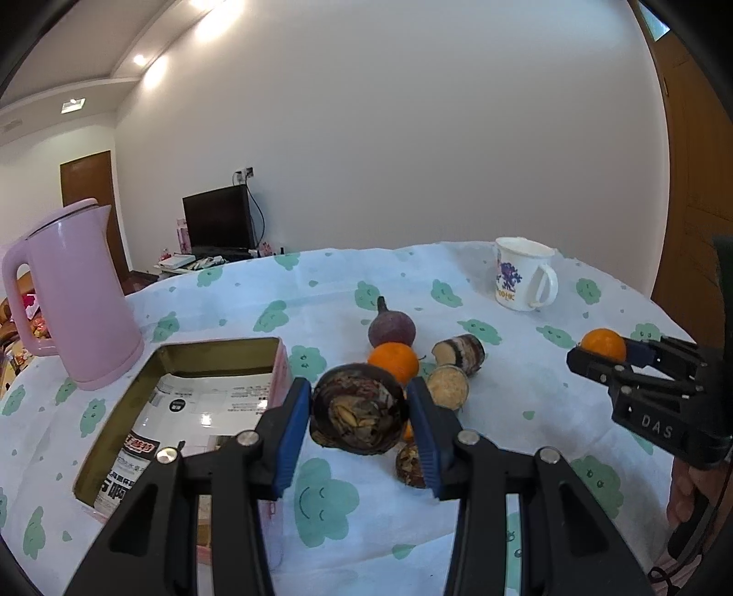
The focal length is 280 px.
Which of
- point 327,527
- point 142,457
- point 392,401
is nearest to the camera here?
point 392,401

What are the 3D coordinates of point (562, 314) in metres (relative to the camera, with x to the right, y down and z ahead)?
(0.319, 0.001, 0.355)

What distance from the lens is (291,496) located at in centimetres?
15.8

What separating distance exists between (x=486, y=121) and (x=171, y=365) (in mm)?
1397

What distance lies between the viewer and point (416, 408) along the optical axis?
0.098 m

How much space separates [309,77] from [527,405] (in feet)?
5.755

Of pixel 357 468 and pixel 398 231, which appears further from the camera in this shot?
pixel 398 231

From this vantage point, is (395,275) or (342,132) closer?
(395,275)

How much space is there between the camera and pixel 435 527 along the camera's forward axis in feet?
0.437

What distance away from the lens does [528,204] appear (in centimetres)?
103.9

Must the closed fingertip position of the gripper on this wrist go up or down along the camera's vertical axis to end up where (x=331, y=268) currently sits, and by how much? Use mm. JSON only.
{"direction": "up", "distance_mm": 105}

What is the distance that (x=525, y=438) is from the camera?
185 millimetres

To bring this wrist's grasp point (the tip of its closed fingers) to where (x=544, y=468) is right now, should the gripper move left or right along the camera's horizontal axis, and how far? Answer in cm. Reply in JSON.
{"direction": "right", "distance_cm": 5.2}

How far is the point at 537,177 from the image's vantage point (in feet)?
3.172

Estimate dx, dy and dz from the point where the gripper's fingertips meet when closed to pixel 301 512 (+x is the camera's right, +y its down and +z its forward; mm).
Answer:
(-37, 95, 17)

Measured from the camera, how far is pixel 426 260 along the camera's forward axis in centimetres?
45.3

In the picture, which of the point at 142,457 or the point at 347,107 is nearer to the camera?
the point at 142,457

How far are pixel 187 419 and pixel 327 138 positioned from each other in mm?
1504

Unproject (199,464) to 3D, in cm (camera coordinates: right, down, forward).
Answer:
(-4.8, 4.6, 6.6)

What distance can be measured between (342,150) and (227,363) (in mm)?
1378

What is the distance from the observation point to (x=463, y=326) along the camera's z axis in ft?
1.117

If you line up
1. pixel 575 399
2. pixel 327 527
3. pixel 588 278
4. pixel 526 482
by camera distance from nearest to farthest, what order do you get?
1. pixel 526 482
2. pixel 327 527
3. pixel 575 399
4. pixel 588 278

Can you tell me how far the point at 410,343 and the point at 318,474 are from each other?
160 millimetres

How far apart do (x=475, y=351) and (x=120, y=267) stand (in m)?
4.444

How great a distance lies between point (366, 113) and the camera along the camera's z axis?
115.4 centimetres

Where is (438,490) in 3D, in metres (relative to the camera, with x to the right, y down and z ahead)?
(0.022, 0.049, 0.065)

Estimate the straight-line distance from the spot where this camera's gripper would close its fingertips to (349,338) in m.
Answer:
0.203
